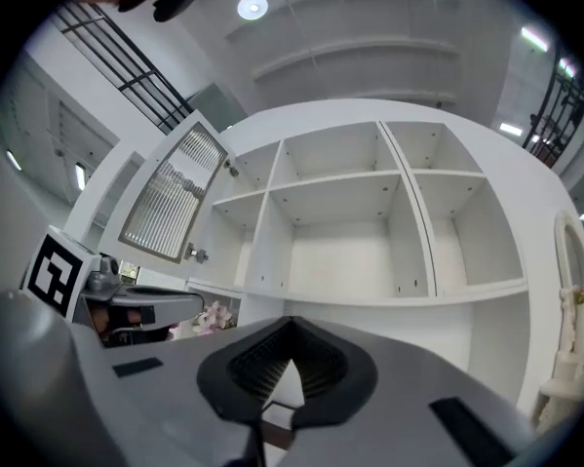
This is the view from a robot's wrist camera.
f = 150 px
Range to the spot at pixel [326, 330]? ~7.4 centimetres
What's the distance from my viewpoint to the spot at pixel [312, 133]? ~55.0 centimetres
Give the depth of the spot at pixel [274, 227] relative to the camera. ~48.0 centimetres
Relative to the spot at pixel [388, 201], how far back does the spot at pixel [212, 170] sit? ~14.7 centimetres
